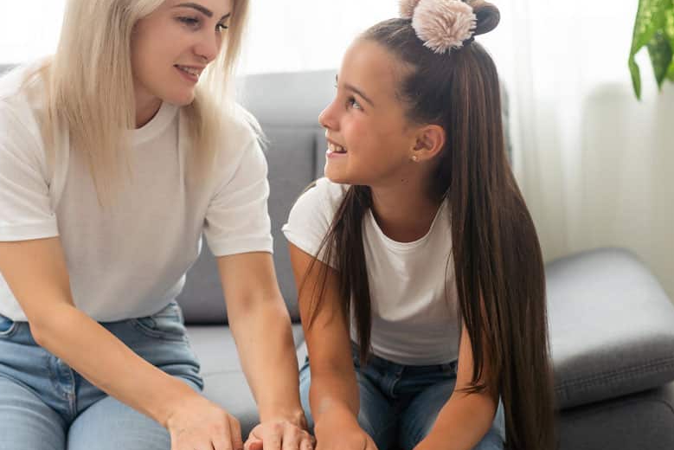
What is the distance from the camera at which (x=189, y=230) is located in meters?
1.52

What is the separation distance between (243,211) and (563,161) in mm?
1057

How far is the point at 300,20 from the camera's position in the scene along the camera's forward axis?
2401 millimetres

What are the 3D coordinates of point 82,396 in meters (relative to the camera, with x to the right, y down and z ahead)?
(-0.35, 0.24, 1.41)

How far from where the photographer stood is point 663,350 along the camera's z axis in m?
1.54

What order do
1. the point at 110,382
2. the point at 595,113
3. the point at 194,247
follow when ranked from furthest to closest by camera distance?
the point at 595,113, the point at 194,247, the point at 110,382

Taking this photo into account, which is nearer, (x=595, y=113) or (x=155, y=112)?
(x=155, y=112)

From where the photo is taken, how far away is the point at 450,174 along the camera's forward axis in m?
1.47

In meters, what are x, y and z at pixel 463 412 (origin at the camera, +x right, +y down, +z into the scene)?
(0.16, 0.24, 1.33)

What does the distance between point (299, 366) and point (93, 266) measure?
401 millimetres

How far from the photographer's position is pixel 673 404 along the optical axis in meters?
1.58

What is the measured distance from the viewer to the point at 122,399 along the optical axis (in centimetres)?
132

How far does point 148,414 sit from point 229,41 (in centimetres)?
54

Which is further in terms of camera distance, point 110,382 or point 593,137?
point 593,137

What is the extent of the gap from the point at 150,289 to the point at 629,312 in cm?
76

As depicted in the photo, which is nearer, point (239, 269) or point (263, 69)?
point (239, 269)

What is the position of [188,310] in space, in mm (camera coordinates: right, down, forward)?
(-295, 169, 2044)

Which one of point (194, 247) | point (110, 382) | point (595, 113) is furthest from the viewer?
point (595, 113)

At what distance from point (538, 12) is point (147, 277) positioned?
1.22m

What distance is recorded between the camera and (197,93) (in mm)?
1509

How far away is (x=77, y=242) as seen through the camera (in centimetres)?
145

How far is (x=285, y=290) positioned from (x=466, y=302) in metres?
0.68

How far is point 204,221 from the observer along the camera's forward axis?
5.08 feet
